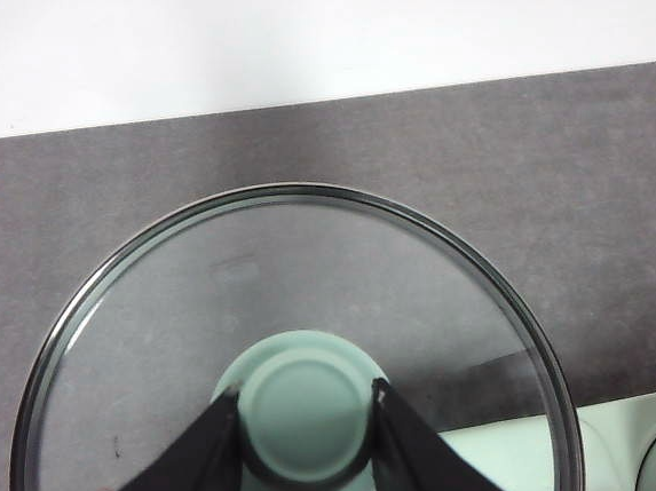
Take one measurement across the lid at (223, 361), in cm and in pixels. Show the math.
Physical size ~ 15.5 cm
Endpoints: (36, 364), (553, 357)
Apparent size = sqrt((553 - 36)**2 + (364 - 357)**2) = 517 px
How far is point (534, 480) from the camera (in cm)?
24.6
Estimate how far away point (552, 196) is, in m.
0.464
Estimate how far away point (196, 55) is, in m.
0.414
